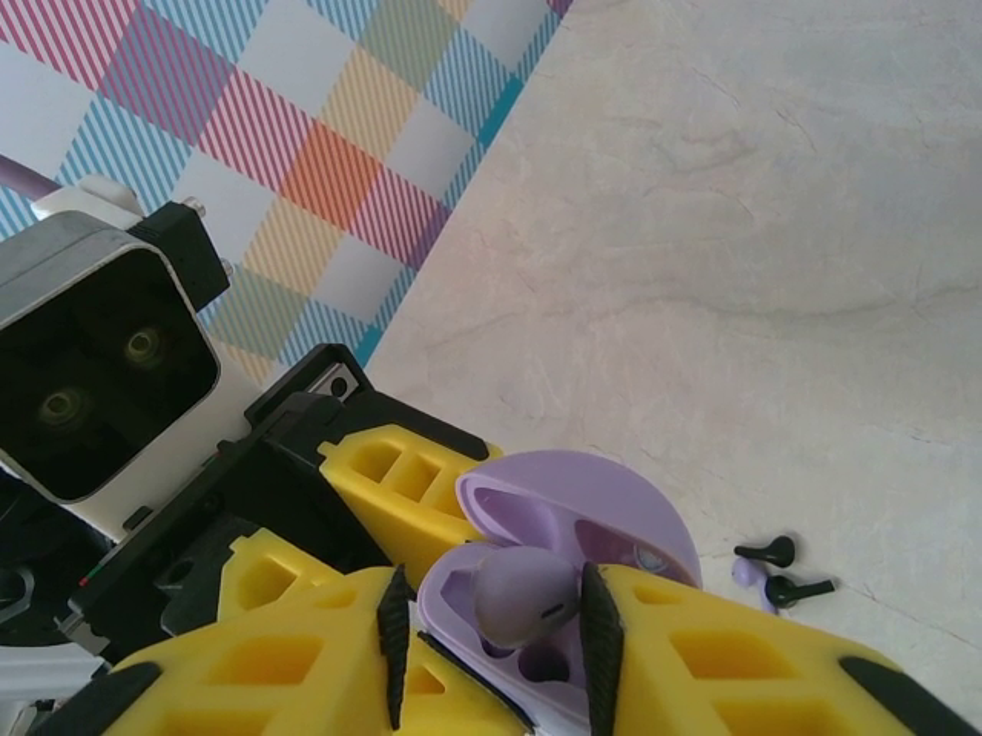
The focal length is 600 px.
Left/right direction to push the charging case at x=574, y=505 to the black earbud at x=783, y=591: right.
From the camera's view, relative to the black earbud at x=783, y=591, the lavender earbud at x=527, y=589 is on the left.
In distance from the camera, the lavender earbud at x=527, y=589 compared with the black earbud at x=783, y=591 is closer.
